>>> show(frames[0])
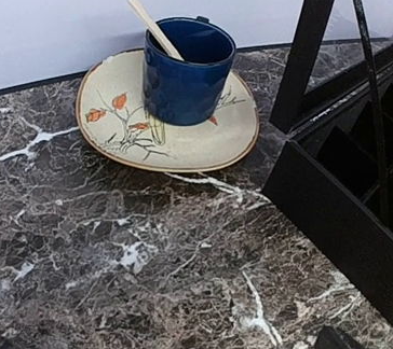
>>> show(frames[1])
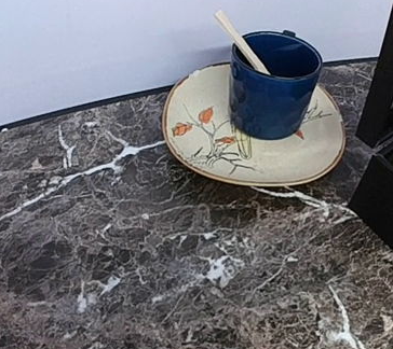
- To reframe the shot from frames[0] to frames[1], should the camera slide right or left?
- Left
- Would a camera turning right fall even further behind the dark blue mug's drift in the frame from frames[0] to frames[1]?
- No
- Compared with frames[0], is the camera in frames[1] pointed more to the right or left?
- Left
